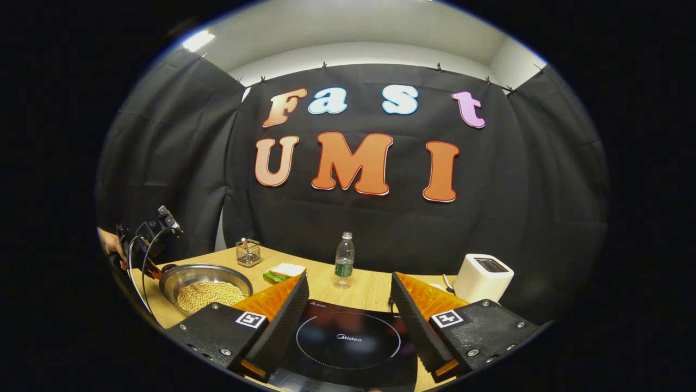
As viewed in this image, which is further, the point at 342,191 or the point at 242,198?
the point at 242,198

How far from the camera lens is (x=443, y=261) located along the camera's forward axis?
2.237 feet

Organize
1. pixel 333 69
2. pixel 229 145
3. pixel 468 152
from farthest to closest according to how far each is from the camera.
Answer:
1. pixel 229 145
2. pixel 333 69
3. pixel 468 152

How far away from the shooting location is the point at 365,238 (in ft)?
2.519

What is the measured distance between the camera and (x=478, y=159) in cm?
61.4

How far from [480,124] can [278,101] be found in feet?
3.709

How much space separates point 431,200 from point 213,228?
1.158 m

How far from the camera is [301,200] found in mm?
817

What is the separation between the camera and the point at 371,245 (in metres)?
0.764

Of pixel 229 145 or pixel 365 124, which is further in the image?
pixel 229 145

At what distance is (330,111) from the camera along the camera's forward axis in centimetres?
74.8

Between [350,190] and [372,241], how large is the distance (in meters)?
0.280

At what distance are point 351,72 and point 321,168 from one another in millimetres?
678

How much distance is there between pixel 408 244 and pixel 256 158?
3.044 ft

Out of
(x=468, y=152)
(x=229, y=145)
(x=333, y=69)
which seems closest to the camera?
(x=468, y=152)

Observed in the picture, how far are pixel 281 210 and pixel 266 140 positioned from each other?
446 mm

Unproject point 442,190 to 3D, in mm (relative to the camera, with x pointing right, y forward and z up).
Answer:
(396, 666, 46)

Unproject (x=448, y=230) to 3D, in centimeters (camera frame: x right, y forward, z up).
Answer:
(44.3, 67.7, -15.7)

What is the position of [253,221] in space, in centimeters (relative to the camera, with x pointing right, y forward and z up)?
(-57.0, 89.8, -14.4)

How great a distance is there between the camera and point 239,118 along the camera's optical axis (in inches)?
34.99

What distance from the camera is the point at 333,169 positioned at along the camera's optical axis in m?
0.775

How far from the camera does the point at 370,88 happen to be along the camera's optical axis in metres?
0.709

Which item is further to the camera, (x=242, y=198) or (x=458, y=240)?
(x=242, y=198)
